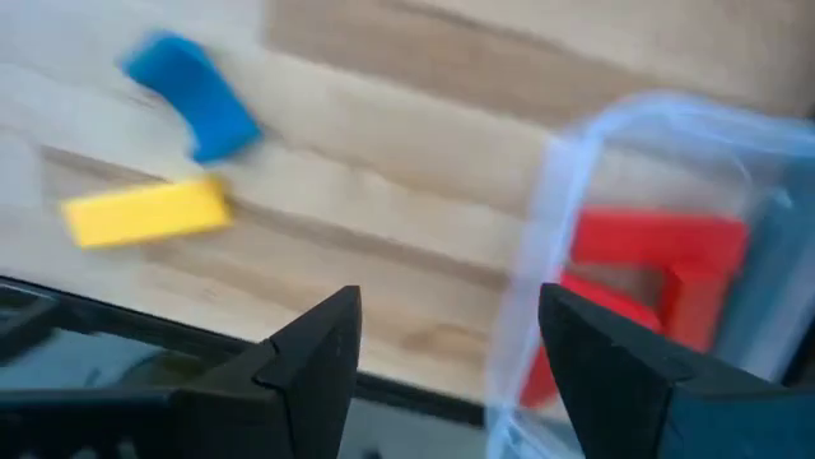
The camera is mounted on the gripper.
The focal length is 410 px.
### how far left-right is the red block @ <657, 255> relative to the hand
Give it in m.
right: 0.123

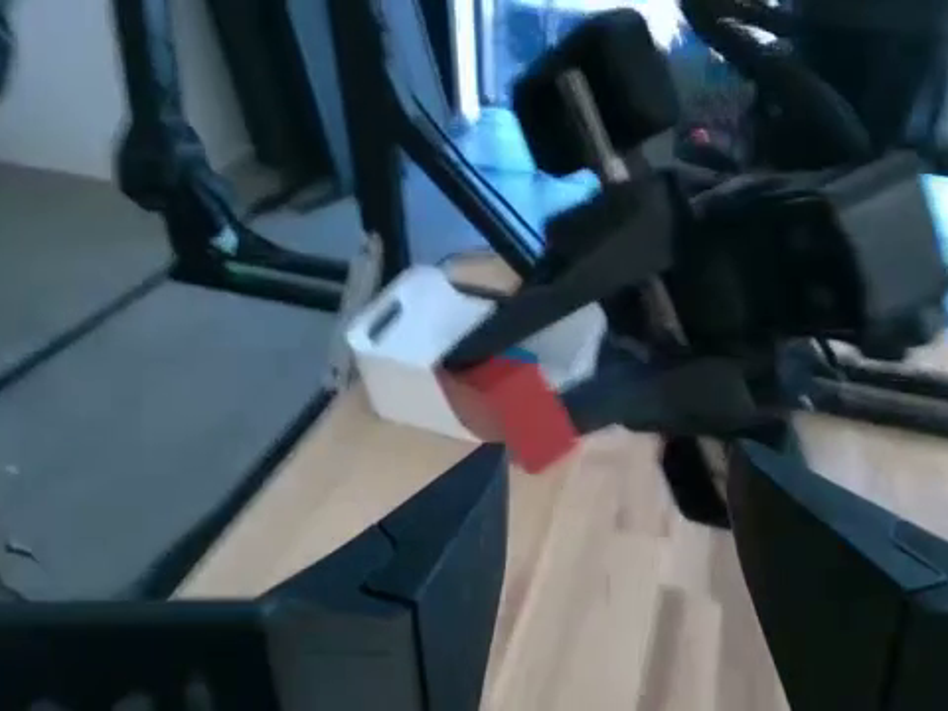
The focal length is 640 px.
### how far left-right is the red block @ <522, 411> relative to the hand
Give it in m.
left: 0.022

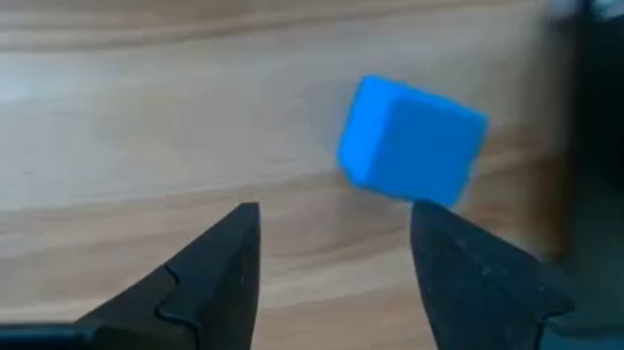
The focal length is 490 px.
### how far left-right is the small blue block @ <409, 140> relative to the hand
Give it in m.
right: 0.025

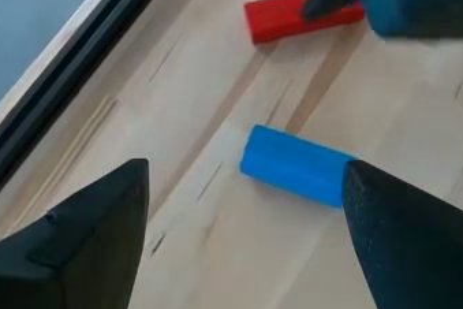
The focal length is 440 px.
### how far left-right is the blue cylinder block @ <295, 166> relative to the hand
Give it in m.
right: 0.035

